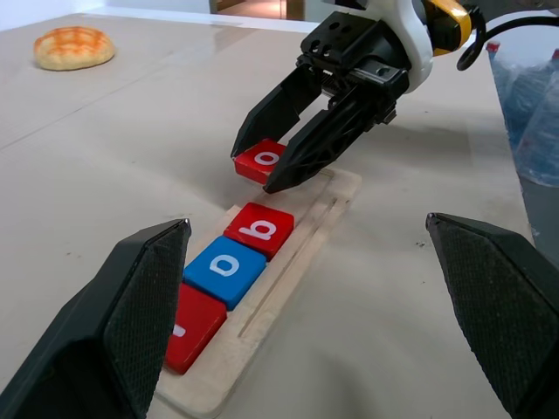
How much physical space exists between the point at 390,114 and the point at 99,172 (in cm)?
20.7

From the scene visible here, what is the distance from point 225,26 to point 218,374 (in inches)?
25.08

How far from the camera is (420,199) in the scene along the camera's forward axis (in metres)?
0.231

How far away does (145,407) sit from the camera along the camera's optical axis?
7.0 cm

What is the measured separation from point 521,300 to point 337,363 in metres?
0.094

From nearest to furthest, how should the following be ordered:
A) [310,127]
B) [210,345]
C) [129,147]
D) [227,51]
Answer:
[210,345]
[310,127]
[129,147]
[227,51]

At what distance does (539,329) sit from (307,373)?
0.097 metres

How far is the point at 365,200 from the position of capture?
229 mm

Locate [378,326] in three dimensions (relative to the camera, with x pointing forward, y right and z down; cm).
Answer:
(15.6, 4.4, 5.3)

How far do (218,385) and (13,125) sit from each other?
0.325 meters

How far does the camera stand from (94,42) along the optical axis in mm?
444

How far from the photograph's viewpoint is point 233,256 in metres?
0.175

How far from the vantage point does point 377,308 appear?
0.537 ft

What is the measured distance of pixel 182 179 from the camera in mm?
244

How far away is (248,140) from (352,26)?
8.6 cm

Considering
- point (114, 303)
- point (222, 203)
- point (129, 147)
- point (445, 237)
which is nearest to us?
point (114, 303)

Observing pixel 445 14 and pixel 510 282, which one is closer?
pixel 510 282

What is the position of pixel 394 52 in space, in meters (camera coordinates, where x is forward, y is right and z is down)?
(0.182, 0.060, -0.085)

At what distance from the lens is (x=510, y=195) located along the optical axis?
0.786 ft

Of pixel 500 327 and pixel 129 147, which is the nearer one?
pixel 500 327

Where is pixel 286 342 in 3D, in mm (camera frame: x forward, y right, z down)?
(149, 2, 58)

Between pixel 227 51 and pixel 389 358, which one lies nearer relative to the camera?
pixel 389 358

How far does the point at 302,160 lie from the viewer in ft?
0.595
